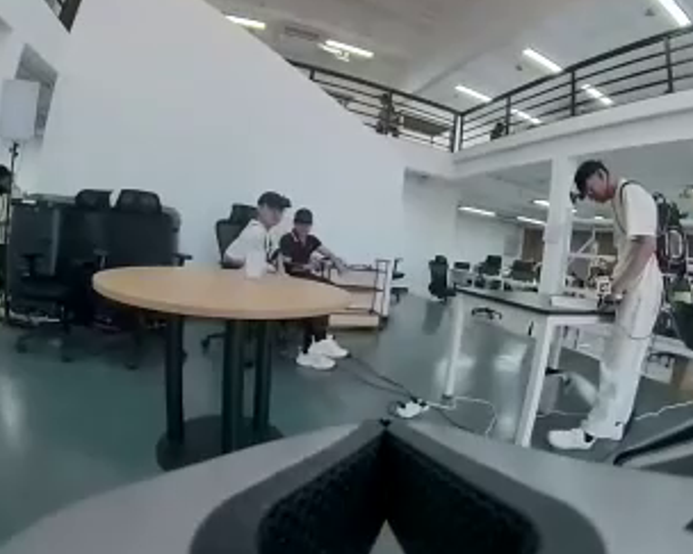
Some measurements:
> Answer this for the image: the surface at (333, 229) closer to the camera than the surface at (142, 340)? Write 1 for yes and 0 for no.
0
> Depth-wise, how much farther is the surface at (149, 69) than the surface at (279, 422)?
116 cm
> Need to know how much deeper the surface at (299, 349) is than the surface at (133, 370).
81 cm
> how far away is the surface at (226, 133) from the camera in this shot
315 cm
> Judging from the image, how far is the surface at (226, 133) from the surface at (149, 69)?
104 cm
